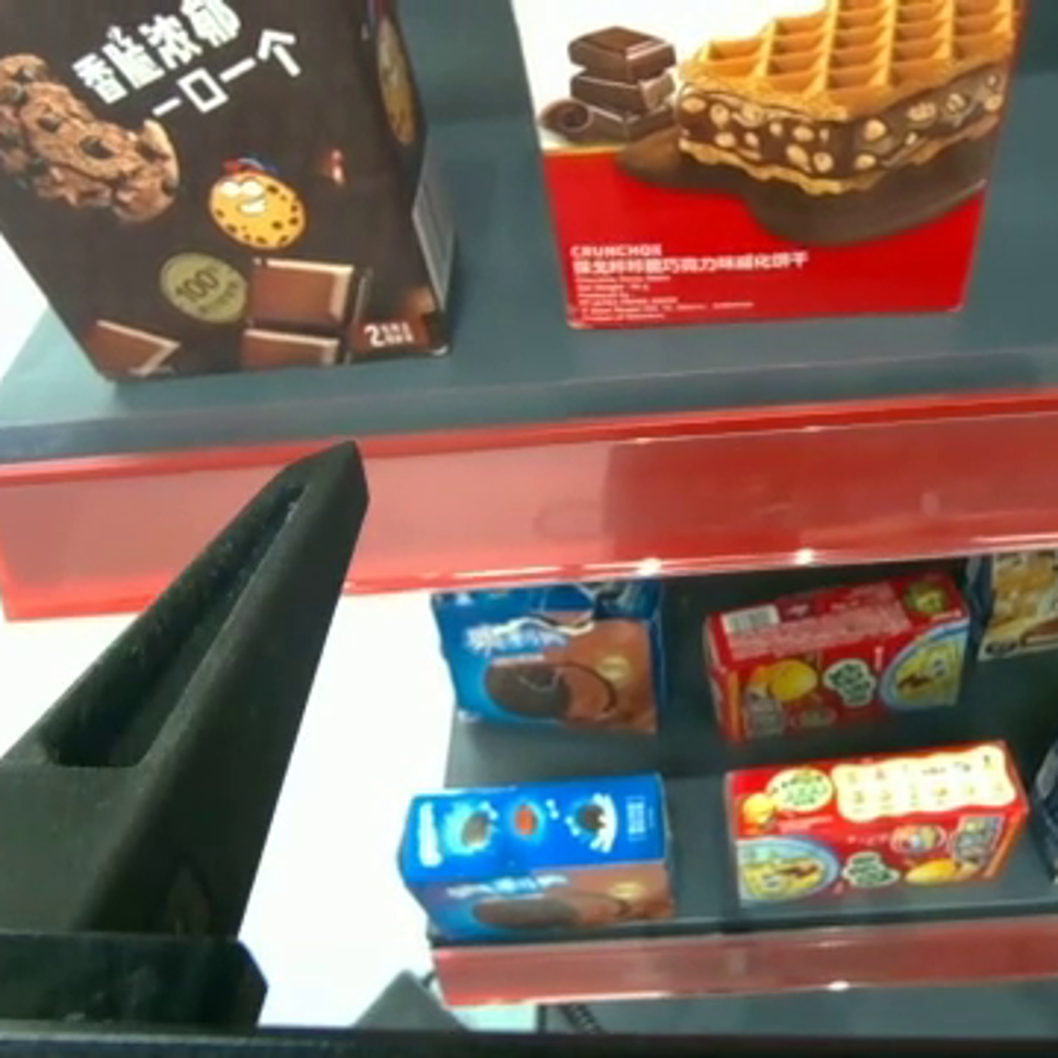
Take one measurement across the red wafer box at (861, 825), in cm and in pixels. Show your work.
True span ≈ 13.4 cm
Endpoints: (735, 840), (1024, 807)
Span in the image = √((1024 − 735)² + (840 − 807)²) = 291 px
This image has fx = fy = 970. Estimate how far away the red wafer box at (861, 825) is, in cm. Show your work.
Depth = focal length × true span ÷ span in the image = 970 × 13.4 ÷ 291 = 44.7 cm
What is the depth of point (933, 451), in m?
0.201
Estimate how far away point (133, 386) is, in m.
0.208
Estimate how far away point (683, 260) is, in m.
0.195
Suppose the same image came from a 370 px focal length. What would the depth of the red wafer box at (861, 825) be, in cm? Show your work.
Depth = focal length × true span ÷ span in the image = 370 × 13.4 ÷ 291 = 17.0 cm
